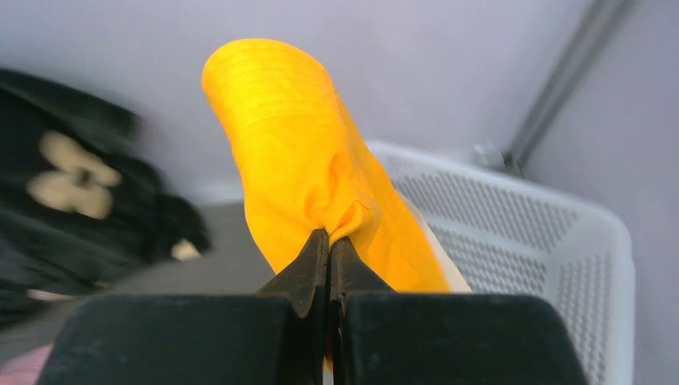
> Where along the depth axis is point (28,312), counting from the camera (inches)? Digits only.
18.5
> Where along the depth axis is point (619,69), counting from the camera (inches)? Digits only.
14.7
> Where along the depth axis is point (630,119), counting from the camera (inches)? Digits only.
14.5
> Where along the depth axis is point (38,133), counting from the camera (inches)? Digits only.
14.3
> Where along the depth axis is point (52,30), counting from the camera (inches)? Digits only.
13.5
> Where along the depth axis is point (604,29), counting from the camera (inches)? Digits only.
14.7
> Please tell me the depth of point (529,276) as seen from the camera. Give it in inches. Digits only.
18.7
